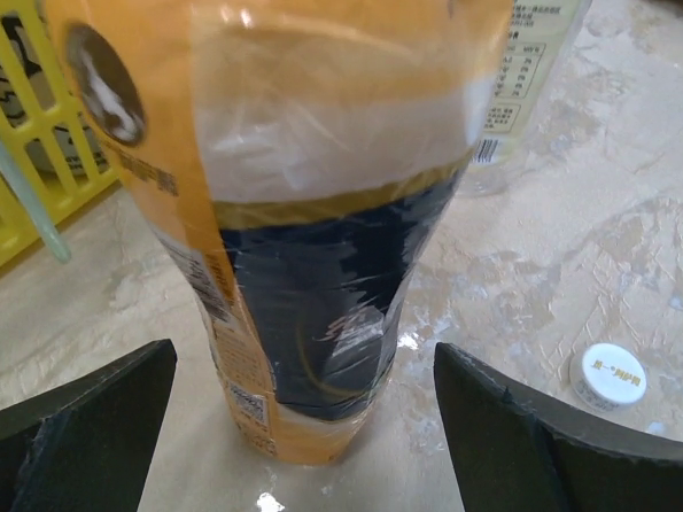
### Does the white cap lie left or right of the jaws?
right

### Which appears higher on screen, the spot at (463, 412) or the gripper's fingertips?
the gripper's fingertips

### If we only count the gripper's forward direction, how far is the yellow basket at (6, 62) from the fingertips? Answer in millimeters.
97

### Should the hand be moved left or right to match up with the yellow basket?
left

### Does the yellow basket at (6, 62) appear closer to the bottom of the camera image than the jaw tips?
no

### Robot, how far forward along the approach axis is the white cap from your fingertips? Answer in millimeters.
19

